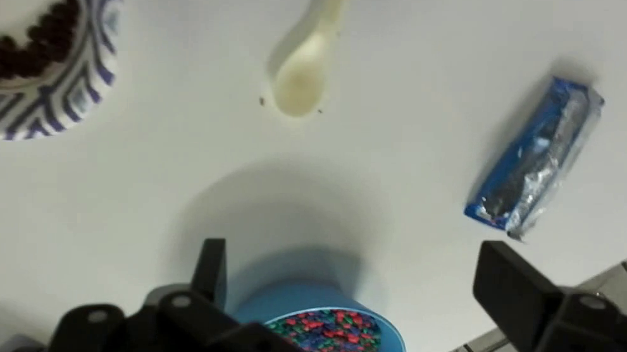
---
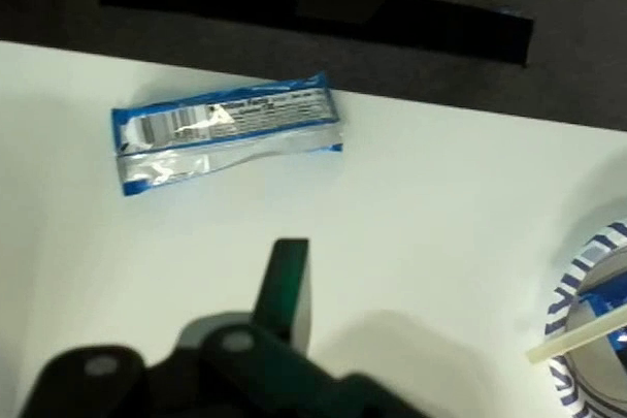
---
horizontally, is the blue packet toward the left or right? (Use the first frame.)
right

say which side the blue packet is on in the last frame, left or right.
left

